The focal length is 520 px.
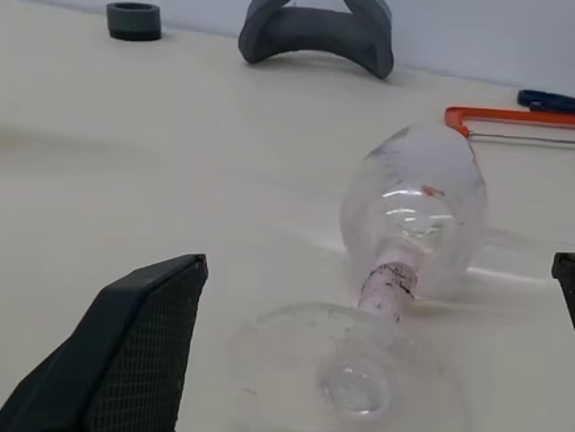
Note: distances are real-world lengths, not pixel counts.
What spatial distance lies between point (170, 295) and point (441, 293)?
0.593 ft

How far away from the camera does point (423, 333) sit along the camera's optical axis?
216mm

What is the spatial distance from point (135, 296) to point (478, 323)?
0.606 ft

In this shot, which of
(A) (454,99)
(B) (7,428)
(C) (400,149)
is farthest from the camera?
(A) (454,99)

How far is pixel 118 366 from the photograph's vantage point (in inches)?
2.59

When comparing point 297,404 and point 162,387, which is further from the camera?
point 297,404

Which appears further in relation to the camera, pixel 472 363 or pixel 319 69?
pixel 319 69

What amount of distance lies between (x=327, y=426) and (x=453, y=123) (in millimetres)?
340

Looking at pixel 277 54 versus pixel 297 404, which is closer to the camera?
pixel 297 404

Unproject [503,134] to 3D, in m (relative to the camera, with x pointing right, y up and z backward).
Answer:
(0.193, 0.073, -0.452)

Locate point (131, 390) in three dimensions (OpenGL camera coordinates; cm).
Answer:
(-2.0, -2.3, -6.9)

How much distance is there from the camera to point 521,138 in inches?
17.56

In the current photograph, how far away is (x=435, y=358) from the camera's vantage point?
0.666 ft

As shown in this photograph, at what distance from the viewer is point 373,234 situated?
0.23m

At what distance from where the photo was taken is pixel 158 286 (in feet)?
0.27

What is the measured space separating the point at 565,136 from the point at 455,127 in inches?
4.36

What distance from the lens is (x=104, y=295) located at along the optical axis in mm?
79

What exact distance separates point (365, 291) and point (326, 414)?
48 millimetres

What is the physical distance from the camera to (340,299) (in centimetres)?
23.4

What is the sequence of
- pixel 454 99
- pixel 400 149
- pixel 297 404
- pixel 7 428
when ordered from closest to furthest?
pixel 7 428 → pixel 297 404 → pixel 400 149 → pixel 454 99

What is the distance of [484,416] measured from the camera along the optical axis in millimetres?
181

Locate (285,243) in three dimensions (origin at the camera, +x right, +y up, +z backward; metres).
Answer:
(-0.001, -0.015, -0.275)

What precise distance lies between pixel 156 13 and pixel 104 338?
2.066 ft
